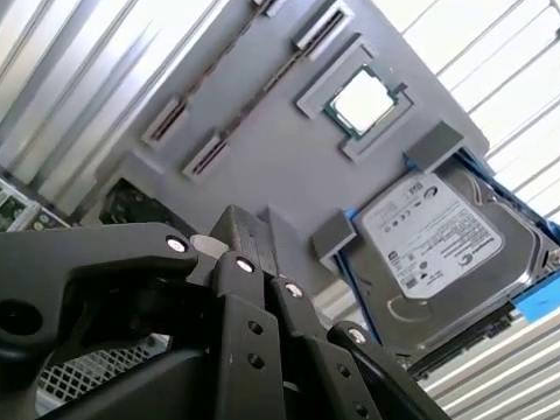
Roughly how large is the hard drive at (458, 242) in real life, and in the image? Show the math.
True size ~ 10.2 cm
Opposite edges: (365, 312), (512, 203)
Size in pixels = sqrt((512 - 365)**2 + (312 - 203)**2) = 183 px
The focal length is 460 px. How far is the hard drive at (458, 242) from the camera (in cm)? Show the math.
Depth = focal length * true size / size in pixels = 460 * 10.2 / 183 = 25.6 cm
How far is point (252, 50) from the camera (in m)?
0.299
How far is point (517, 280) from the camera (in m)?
0.221
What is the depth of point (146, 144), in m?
0.332
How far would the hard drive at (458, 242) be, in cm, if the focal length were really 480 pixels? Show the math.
Depth = focal length * true size / size in pixels = 480 * 10.2 / 183 = 26.8 cm
